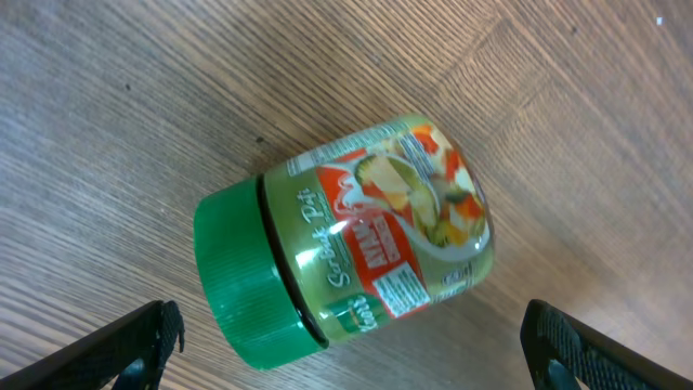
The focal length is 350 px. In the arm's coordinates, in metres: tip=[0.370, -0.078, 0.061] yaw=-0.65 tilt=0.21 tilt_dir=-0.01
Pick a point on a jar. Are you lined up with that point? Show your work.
Jar: pixel (344, 238)
Where the gripper would land: (339, 305)
Error right in the picture ≈ 0.002 m
Error up in the picture ≈ 0.019 m
Picture right, in the arm's axes = (cos(yaw), sin(yaw)) = (cos(-0.65), sin(-0.65)) = (0.796, -0.605)
Picture up, in the arm's axes = (-sin(yaw), cos(yaw)) = (0.605, 0.796)
Move = error right × picture right + error up × picture up = 0.002 × (0.796, -0.605) + 0.019 × (0.605, 0.796) = (0.013, 0.014) m
New position = tip + move = (0.370, -0.078) + (0.013, 0.014) = (0.383, -0.064) m
Distance to move = √(0.013² + 0.014²) = 0.019 m
Lined up (within 0.02 m)? 0.019 < 0.02, so yes
